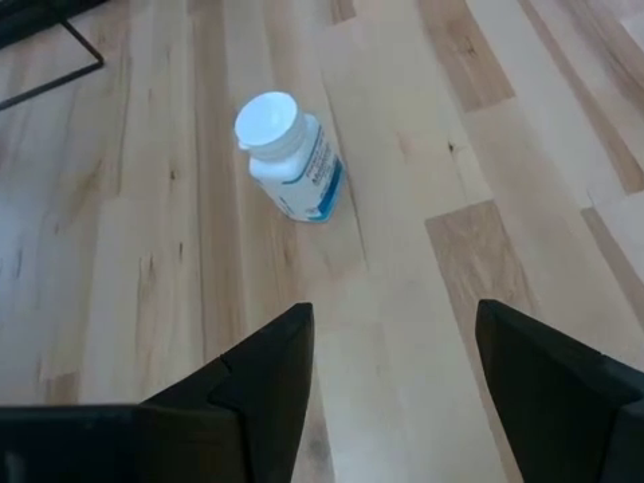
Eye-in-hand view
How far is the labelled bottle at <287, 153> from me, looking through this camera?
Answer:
I'd say 254 mm.
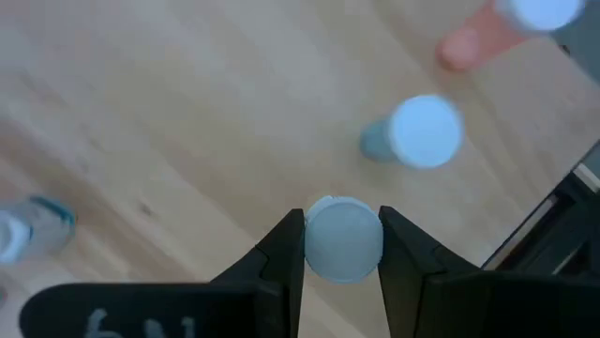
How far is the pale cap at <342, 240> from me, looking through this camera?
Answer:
I'd say 93 mm.
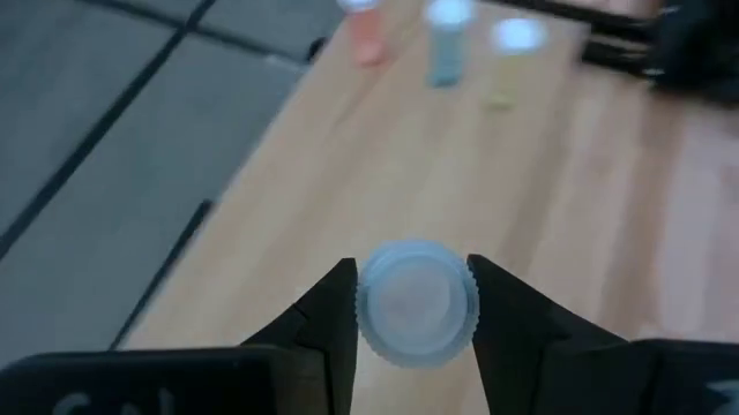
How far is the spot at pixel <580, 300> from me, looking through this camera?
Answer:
I'd say 354 mm.
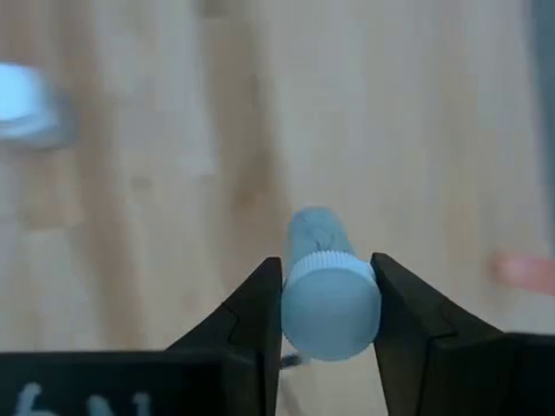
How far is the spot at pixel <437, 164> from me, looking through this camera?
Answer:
I'd say 315 mm.
